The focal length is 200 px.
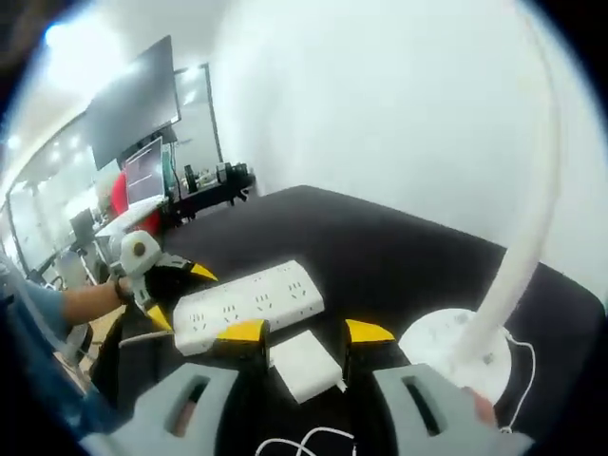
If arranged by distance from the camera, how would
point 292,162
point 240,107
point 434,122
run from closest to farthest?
point 434,122 < point 292,162 < point 240,107

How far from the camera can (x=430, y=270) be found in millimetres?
272

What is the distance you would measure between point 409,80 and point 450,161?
207mm

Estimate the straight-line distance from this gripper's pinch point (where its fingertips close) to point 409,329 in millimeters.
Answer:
127

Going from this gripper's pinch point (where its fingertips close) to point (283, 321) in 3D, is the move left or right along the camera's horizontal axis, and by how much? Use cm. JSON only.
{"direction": "left", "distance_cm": 3.8}

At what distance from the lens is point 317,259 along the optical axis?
1.158 feet

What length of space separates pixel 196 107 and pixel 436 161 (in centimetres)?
275.7

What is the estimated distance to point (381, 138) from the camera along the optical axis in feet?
1.513

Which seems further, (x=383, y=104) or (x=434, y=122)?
(x=383, y=104)

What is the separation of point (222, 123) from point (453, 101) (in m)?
2.186

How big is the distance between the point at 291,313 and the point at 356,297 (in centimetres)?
9.2

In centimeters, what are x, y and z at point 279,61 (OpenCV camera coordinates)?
(-11.7, -75.0, 65.4)

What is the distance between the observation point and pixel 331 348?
0.192m

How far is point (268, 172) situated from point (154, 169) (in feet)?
2.322

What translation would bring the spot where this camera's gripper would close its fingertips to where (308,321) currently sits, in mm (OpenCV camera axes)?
(-8, 60, 105)

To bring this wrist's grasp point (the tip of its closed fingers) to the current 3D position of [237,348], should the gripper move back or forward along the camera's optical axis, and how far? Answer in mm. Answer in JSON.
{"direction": "back", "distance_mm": 54}

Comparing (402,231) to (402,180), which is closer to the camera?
(402,231)

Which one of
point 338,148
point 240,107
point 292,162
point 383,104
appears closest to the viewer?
point 383,104

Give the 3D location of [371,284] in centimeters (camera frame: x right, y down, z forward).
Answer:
(9.6, 8.0, 27.3)

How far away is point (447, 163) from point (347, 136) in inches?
12.68

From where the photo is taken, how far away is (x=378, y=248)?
353 millimetres

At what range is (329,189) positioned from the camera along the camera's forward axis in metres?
0.744

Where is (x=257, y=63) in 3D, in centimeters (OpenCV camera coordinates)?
(-26.6, -92.0, 80.1)

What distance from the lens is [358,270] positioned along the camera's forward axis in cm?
30.8

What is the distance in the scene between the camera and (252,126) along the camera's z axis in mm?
1165

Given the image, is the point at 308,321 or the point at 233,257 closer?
the point at 308,321

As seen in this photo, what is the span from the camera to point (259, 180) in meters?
1.371
